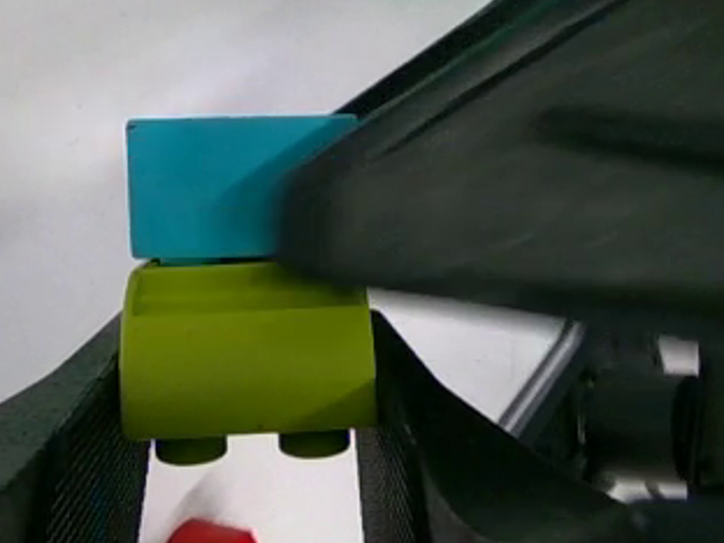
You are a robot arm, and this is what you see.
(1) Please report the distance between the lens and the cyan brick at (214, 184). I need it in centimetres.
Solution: ~11.8 centimetres
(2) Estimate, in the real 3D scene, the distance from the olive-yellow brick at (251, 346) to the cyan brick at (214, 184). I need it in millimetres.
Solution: ~23 millimetres
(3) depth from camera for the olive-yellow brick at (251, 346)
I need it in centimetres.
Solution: ~11.0 centimetres
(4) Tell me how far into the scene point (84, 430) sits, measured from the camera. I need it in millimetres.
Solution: ~94 millimetres
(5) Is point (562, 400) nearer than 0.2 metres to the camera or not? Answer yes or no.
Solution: no
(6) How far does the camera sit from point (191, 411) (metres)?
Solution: ~0.109 metres
